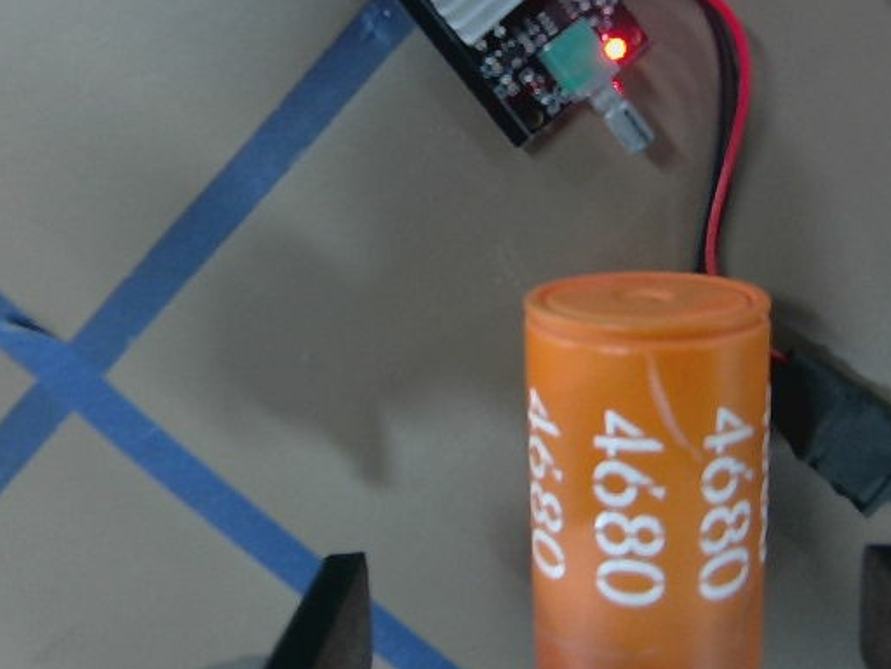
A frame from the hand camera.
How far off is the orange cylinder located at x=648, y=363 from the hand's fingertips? 50mm
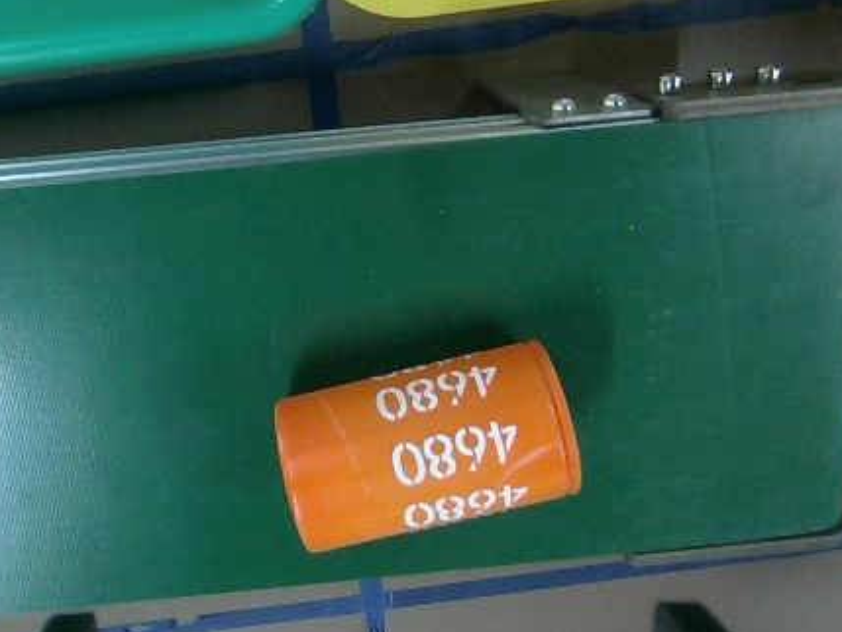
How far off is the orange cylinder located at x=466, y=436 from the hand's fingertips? 99mm
